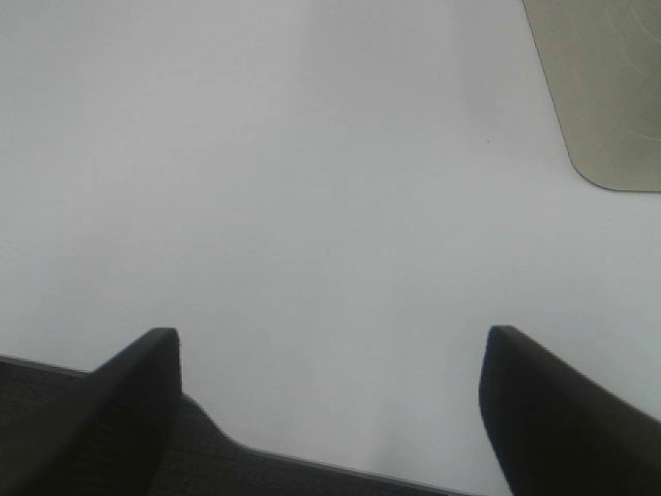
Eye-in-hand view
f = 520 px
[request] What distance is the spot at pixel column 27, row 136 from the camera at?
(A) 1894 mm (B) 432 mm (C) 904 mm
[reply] B
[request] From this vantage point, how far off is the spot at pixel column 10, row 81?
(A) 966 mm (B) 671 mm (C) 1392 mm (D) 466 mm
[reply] D
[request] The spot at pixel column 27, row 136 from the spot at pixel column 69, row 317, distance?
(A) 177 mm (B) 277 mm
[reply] A
